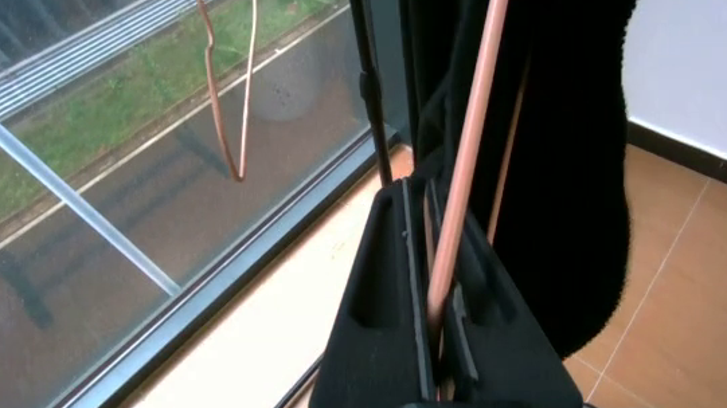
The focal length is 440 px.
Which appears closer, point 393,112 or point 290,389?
point 290,389

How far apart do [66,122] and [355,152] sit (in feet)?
3.039

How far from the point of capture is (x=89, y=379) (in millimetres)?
1202

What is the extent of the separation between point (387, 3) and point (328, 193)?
62.9cm

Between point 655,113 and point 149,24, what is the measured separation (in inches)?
58.14

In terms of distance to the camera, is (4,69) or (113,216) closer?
(4,69)

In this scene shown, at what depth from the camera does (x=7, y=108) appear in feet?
2.610

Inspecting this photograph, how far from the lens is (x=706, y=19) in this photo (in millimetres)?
1138

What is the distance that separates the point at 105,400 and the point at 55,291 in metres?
0.342

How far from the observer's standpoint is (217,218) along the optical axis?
4.276 ft

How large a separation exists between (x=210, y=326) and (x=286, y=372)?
0.289m

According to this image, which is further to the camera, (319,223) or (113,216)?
(319,223)

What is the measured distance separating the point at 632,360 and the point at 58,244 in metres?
1.412

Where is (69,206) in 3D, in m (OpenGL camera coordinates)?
(-0.626, -0.005, -0.960)

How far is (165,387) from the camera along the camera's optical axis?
1219 millimetres

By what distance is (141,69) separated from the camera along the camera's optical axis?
93.7 centimetres

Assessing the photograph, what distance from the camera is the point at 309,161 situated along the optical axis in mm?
1506

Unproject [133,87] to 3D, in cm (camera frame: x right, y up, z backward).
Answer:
(-47.9, 24.3, -94.3)

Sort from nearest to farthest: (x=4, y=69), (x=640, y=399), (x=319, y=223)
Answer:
(x=4, y=69) → (x=640, y=399) → (x=319, y=223)

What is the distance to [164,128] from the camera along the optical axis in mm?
1041

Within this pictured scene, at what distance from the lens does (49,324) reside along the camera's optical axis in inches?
41.75

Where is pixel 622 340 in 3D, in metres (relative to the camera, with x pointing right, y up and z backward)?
(0.699, -0.368, -1.131)

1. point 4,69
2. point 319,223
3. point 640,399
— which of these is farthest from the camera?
point 319,223
